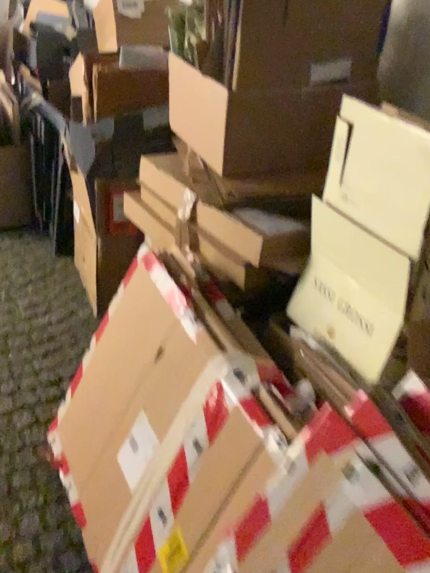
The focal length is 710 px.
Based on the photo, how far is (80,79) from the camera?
278cm

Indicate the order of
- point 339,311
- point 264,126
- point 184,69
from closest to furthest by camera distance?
point 339,311 < point 264,126 < point 184,69

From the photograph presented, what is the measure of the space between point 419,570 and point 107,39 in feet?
7.97

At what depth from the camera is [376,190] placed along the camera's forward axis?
1288 millimetres

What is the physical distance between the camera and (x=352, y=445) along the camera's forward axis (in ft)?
2.62

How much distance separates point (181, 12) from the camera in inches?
71.7

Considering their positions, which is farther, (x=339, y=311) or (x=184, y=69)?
(x=184, y=69)

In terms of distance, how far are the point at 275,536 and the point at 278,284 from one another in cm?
82

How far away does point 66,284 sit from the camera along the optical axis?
2.63 m

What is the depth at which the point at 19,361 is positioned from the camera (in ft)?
7.22

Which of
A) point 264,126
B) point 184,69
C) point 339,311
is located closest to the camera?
point 339,311

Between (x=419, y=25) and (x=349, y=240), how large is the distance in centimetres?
67

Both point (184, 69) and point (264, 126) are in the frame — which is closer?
point (264, 126)

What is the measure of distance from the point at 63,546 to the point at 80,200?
1201 millimetres

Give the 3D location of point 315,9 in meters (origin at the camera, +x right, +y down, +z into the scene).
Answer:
(0.21, -0.58, 1.45)

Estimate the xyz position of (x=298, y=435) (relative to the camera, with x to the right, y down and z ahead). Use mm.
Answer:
(106, 189, 903)

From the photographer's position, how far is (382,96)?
178 centimetres

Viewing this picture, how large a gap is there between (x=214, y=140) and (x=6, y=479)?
98cm

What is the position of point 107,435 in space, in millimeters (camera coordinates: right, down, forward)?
(-235, 325, 1552)

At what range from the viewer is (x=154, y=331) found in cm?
152

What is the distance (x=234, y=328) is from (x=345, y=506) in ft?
2.70

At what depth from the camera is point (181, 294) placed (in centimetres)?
155
